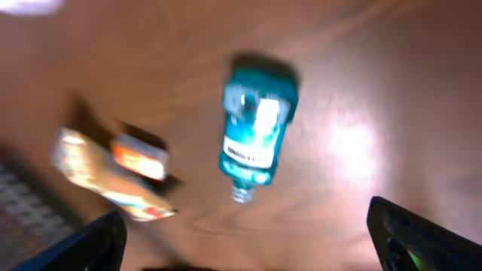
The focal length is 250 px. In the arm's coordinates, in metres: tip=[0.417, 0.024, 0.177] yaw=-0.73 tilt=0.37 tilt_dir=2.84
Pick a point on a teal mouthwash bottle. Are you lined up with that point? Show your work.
Teal mouthwash bottle: at (260, 97)
Spot straight below the gripper: (304, 71)
Gap right in the picture ≈ -0.036 m
Gap up in the picture ≈ -0.021 m
Picture right, in the arm's axes = (cos(yaw), sin(yaw)) = (cos(-0.73), sin(-0.73)) = (0.745, -0.667)
Picture up, in the arm's axes = (-sin(yaw), cos(yaw)) = (0.667, 0.745)
Move = gap right × picture right + gap up × picture up = -0.036 × (0.745, -0.667) + (-0.021) × (0.667, 0.745) = (-0.041, 0.008) m
New position = tip + move = (0.417, 0.024) + (-0.041, 0.008) = (0.376, 0.032) m
Length of the move = √((-0.041)² + 0.008²) = 0.042 m
Lined up (within 0.02 m)? 0.042 ≥ 0.02, so no
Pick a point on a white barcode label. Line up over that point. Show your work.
White barcode label: at (254, 156)
Spot straight below the gripper: (304, 71)
Gap right in the picture ≈ -0.039 m
Gap up in the picture ≈ -0.095 m
Picture right, in the arm's axes = (cos(yaw), sin(yaw)) = (cos(-0.73), sin(-0.73)) = (0.745, -0.667)
Picture up, in the arm's axes = (-sin(yaw), cos(yaw)) = (0.667, 0.745)
Move = gap right × picture right + gap up × picture up = -0.039 × (0.745, -0.667) + (-0.095) × (0.667, 0.745) = (-0.092, -0.045) m
New position = tip + move = (0.417, 0.024) + (-0.092, -0.045) = (0.325, -0.021) m
Length of the move = √((-0.092)² + (-0.045)²) = 0.102 m
Lined up before moving (within 0.02 m)? 0.102 ≥ 0.02, so no
